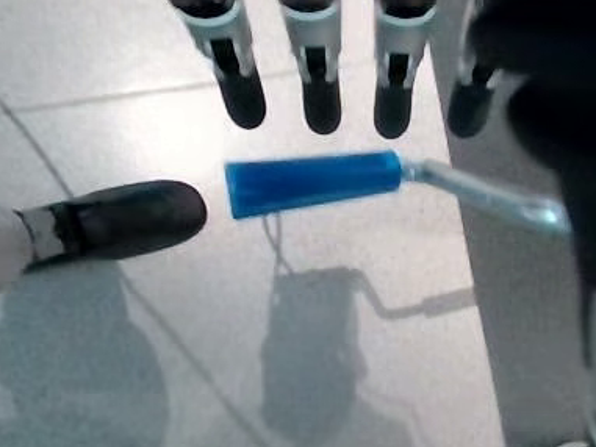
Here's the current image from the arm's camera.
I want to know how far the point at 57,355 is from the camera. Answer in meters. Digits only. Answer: 0.515
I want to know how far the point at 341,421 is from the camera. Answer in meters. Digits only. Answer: 0.537
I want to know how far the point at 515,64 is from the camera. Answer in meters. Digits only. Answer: 0.087
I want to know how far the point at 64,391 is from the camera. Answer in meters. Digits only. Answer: 0.511
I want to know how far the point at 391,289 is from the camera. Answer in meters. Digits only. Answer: 0.562
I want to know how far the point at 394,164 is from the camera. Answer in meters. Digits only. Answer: 0.251
